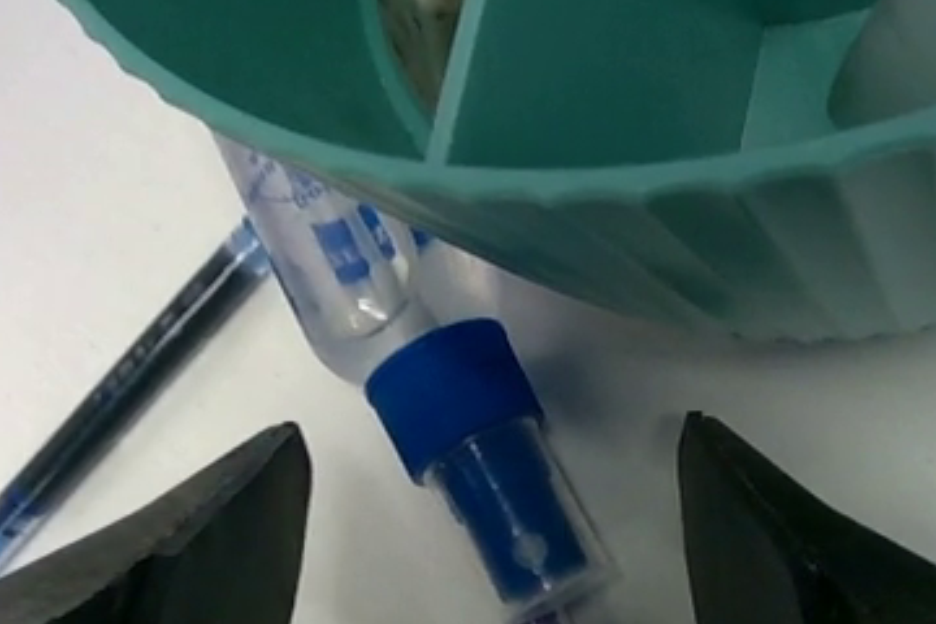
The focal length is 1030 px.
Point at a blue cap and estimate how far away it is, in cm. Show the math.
Position in the image: (456, 383)
Endpoints: (386, 426), (515, 359)
Apparent span = sqrt((515 - 386)^2 + (426 - 359)^2) = 145 px
True span: about 2.1 cm
Distance = focal length * true span / apparent span = 1030 * 2.1 / 145 = 14.9 cm
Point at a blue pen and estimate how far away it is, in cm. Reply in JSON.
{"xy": [237, 266], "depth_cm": 18.7}
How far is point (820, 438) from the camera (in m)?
0.144
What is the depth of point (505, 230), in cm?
7.8
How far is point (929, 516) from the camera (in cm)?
13.6
